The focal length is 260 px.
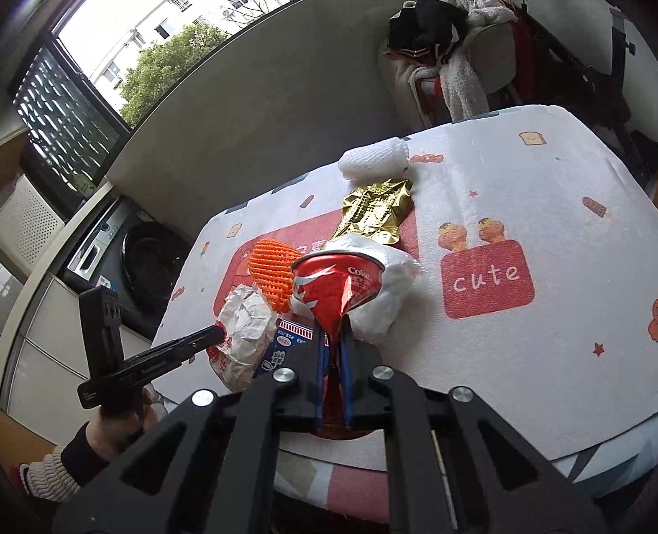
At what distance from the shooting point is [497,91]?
2.111ft

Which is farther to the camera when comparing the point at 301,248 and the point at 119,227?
the point at 119,227

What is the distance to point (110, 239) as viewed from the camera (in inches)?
30.12

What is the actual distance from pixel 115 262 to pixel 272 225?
0.760 metres

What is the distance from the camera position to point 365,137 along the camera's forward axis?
1.161 metres

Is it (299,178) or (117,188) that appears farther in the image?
(117,188)

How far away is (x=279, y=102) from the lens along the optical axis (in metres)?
0.955

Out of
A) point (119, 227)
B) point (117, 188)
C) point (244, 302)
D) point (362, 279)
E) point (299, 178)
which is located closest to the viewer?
point (362, 279)

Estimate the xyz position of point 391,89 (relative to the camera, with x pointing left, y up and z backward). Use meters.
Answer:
(-0.281, 0.798, -0.933)

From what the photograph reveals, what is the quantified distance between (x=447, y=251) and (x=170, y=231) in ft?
4.084

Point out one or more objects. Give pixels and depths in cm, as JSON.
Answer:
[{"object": "washing machine", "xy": [136, 261], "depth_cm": 86.4}, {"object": "crushed red Coke can", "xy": [338, 281], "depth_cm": 11.3}]

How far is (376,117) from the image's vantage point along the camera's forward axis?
1094 mm

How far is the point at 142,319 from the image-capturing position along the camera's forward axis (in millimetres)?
766

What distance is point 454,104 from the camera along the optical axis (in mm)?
653

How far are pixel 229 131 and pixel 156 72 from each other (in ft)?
17.588

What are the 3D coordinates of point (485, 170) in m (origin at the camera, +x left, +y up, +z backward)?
(-0.216, 0.133, -0.290)

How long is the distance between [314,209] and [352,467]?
0.402 meters

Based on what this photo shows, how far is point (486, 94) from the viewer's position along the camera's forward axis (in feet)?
1.912
